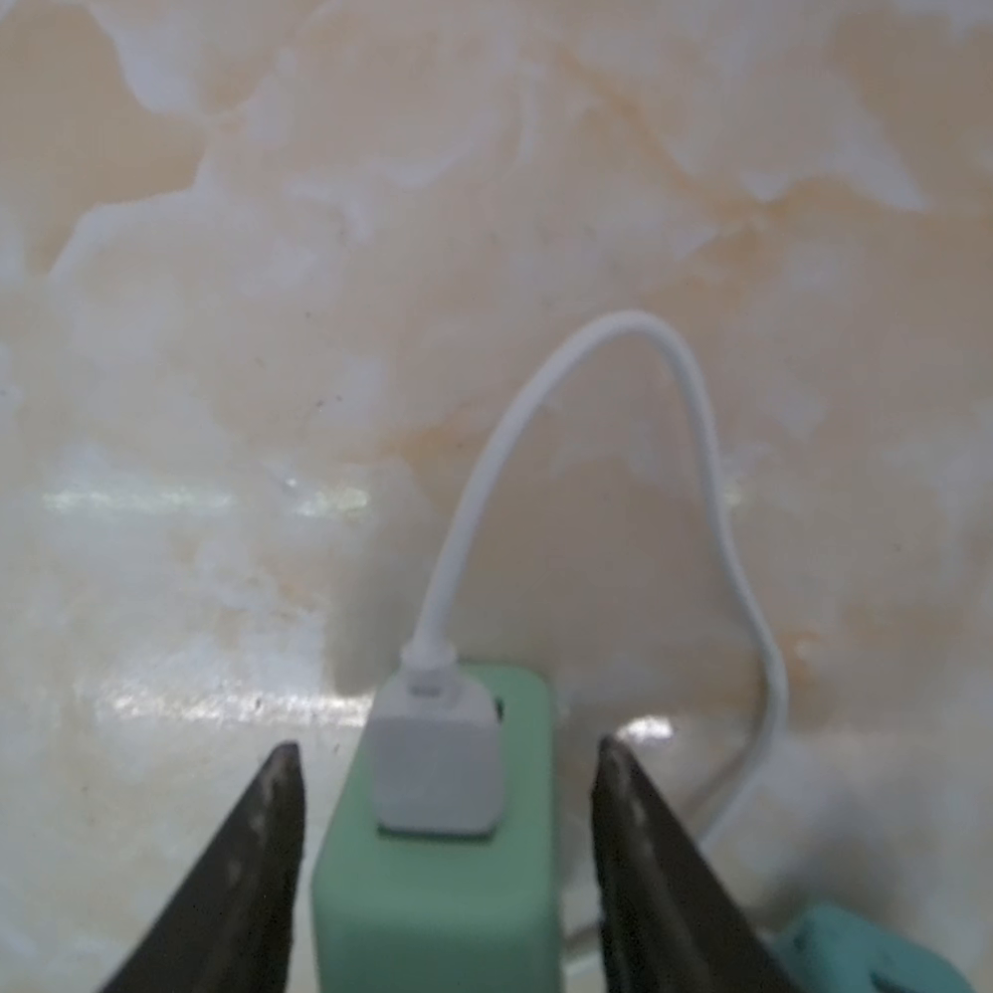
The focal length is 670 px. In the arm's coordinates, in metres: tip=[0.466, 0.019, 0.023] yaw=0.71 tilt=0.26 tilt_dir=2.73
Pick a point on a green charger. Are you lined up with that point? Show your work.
Green charger: pixel (434, 915)
Spot straight below the gripper: (451, 792)
Error right in the picture ≈ 0.001 m
Error up in the picture ≈ 0.011 m (as if seen from straight overhead; perspective puts the point's pixel below the landing spot)
Picture right, in the arm's axes = (cos(yaw), sin(yaw)) = (cos(0.71), sin(0.71)) = (0.758, 0.652)
Picture up, in the arm's axes = (-sin(yaw), cos(yaw)) = (-0.652, 0.758)
Move = error right × picture right + error up × picture up = 0.001 × (0.758, 0.652) + 0.011 × (-0.652, 0.758) = (-0.006, 0.009) m
Target = tip + move = (0.466, 0.019) + (-0.006, 0.009) = (0.460, 0.028) m
Distance to move = √((-0.006)² + 0.009²) = 0.011 m
Lined up (within 0.02 m)? 0.011 < 0.02, so yes
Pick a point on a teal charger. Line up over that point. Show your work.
Teal charger: pixel (880, 980)
Spot straight below the gripper: (451, 792)
Error right in the picture ≈ 0.057 m
Error up in the picture ≈ -0.016 m
Picture right, in the arm's axes = (cos(yaw), sin(yaw)) = (cos(0.71), sin(0.71)) = (0.758, 0.652)
Picture up, in the arm's axes = (-sin(yaw), cos(yaw)) = (-0.652, 0.758)
Move = error right × picture right + error up × picture up = 0.057 × (0.758, 0.652) + (-0.016) × (-0.652, 0.758) = (0.054, 0.025) m
Target = tip + move = (0.466, 0.019) + (0.054, 0.025) = (0.520, 0.044) m
Distance to move = √(0.054² + 0.025²) = 0.060 m
Lined up already (within 0.02 m)? 0.060 ≥ 0.02, so no
